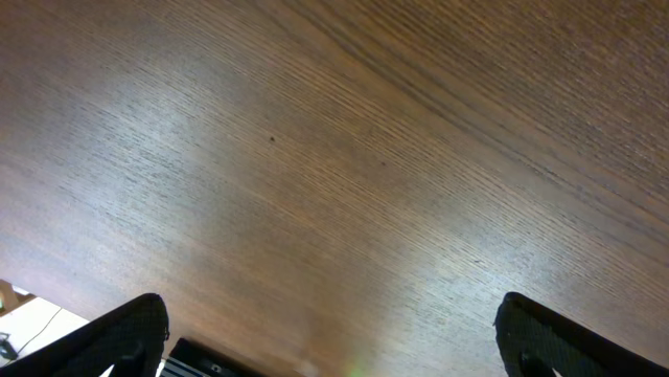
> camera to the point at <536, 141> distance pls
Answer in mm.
It's about 170 millimeters away.
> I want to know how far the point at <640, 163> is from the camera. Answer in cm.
It's about 16.5 centimeters away.
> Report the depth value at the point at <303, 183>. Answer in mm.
Approximately 213 millimeters.
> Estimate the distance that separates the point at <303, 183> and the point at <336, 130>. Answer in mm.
Straight line: 43 millimeters.
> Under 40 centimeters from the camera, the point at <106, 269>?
Yes
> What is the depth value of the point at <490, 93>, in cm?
Somewhere near 16.3 centimeters.
